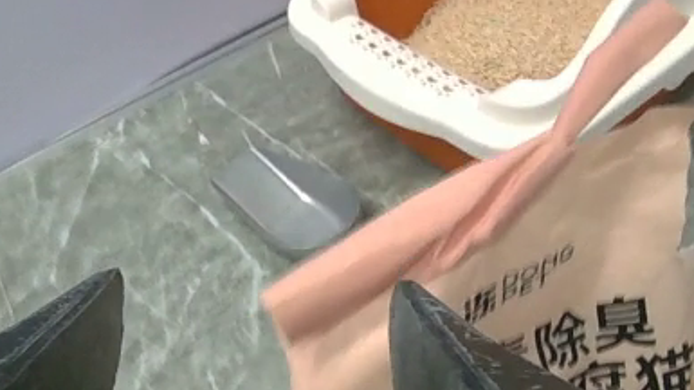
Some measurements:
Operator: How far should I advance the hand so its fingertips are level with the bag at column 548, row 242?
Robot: ~6.8 cm
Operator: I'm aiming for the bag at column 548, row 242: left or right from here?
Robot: Right
